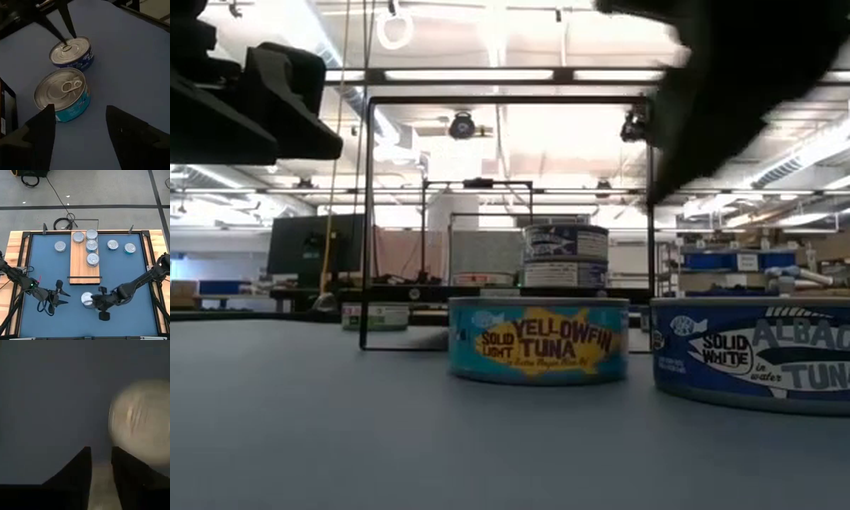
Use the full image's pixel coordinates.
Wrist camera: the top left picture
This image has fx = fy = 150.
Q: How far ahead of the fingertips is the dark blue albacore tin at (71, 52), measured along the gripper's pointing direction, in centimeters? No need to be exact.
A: 20 centimeters
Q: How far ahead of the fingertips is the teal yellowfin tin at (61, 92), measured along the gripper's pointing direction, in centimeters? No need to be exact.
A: 12 centimeters
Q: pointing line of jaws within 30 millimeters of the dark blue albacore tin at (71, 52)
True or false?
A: true
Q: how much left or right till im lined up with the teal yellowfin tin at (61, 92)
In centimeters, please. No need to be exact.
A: left: 2 centimeters
